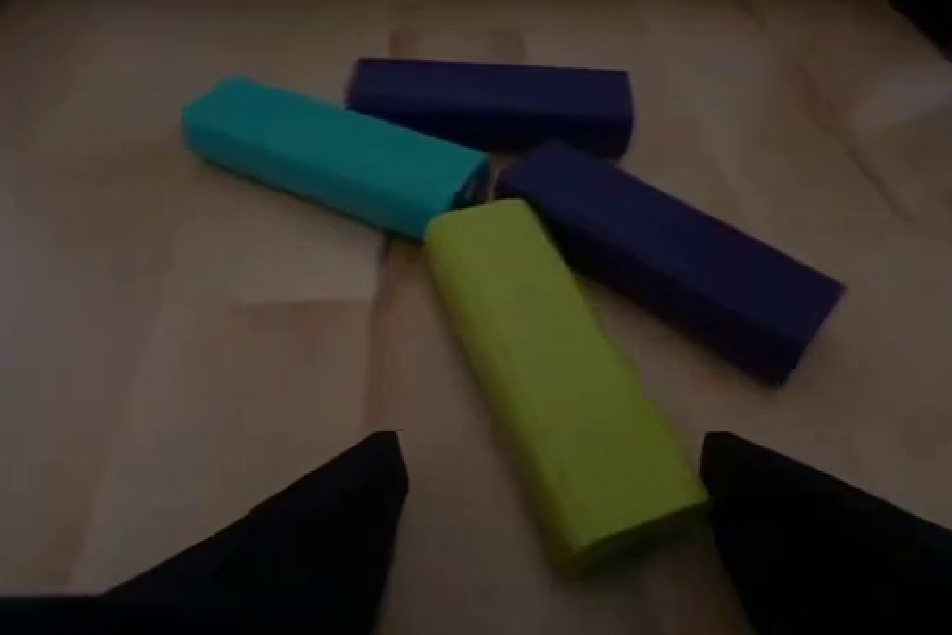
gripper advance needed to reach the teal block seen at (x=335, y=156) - 2.1 inches.
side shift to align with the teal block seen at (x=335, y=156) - Left by 1.8 inches.
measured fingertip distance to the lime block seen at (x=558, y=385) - 0.6 inches.
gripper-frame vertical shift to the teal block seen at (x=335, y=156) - Up by 1.9 inches.
